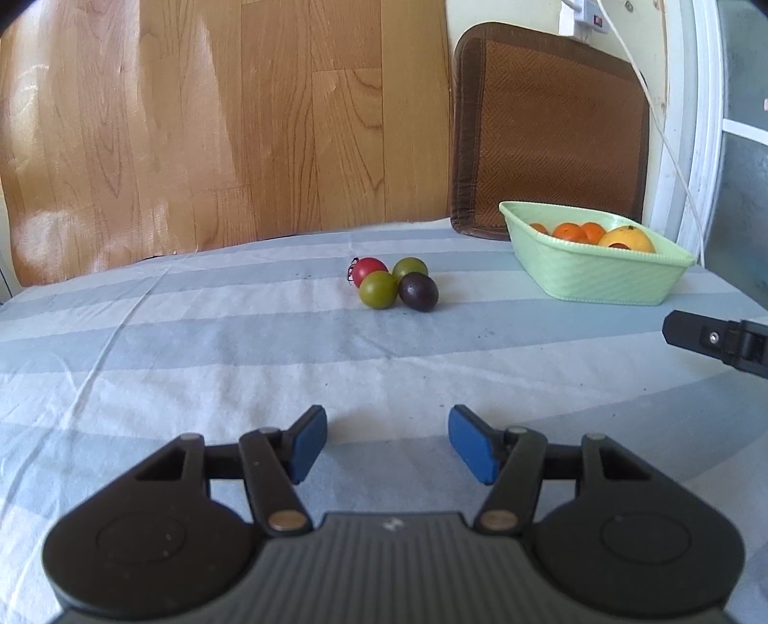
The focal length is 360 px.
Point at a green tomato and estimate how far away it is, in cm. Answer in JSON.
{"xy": [377, 291], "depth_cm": 25.1}
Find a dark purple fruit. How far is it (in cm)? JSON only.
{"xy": [417, 289], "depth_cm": 24.7}
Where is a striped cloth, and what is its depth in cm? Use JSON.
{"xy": [222, 343], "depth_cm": 22.3}
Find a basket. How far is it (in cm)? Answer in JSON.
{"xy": [571, 271], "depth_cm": 25.1}
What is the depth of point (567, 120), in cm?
41.6
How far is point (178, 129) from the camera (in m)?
0.355
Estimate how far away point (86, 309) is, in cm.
27.4
